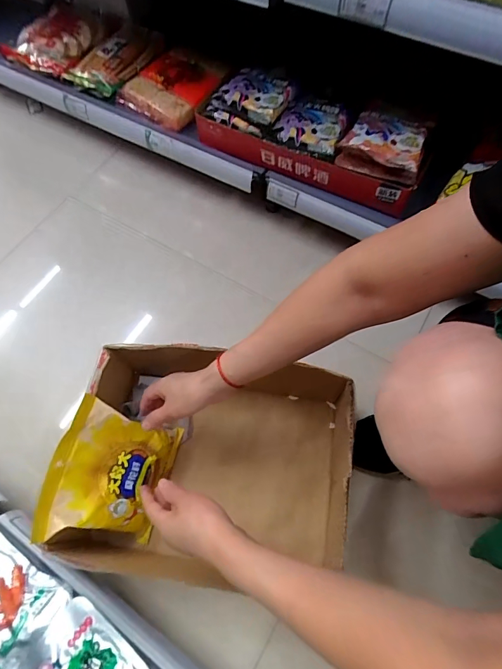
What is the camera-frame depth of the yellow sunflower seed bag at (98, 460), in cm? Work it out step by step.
Edge pixels: (92, 394), (41, 545)
Physical size parallel to the image plane ≈ 21.9 cm
Size in pixels = √((92 − 41)² + (545 − 394)²) = 159 px
Focal length ≈ 390 px
Distance from the camera = focal length × physical size ÷ size in pixels = 390 × 21.9 ÷ 159 = 53.7 cm
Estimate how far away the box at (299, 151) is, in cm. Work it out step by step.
Edge pixels: (205, 99), (418, 179)
Physical size parallel to the image plane ≈ 40.1 cm
Size in pixels = √((418 − 205)² + (179 − 99)²) = 228 px
Distance from the camera = focal length × physical size ÷ size in pixels = 390 × 40.1 ÷ 228 = 68.6 cm
